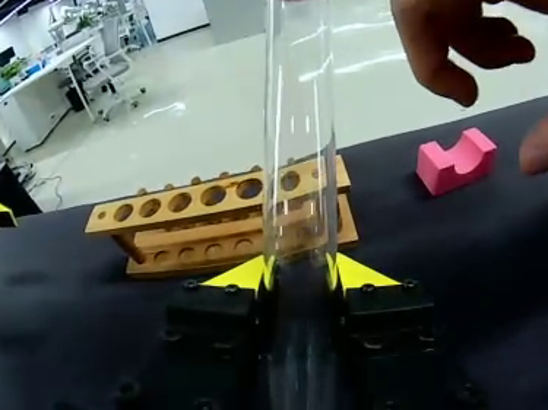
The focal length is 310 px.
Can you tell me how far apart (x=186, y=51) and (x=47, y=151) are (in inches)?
86.11

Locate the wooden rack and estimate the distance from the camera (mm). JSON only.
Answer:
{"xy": [212, 215], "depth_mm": 231}

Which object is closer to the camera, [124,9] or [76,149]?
[76,149]

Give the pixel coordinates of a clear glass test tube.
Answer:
(297, 156)

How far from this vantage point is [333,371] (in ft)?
0.269

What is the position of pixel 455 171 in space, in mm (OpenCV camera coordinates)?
(176, -27, 265)

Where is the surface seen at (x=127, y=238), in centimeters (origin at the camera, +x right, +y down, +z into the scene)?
(-14.4, 3.8, 28.2)

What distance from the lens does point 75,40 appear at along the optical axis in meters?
3.182

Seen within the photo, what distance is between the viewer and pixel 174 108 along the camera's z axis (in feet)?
7.985

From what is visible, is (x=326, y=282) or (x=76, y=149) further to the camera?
(x=76, y=149)

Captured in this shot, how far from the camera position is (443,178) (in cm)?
26.8

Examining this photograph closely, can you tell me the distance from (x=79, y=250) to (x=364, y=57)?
8.560ft

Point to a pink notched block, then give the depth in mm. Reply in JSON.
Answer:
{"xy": [455, 162], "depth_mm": 278}

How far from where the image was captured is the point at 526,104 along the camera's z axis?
334mm

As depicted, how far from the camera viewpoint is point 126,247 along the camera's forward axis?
28.4cm

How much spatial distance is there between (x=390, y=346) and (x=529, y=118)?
1.439ft

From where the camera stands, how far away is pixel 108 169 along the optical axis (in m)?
2.013

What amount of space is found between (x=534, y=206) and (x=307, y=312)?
29.1 centimetres

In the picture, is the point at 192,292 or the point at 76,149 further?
the point at 76,149

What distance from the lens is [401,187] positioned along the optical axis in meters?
0.306
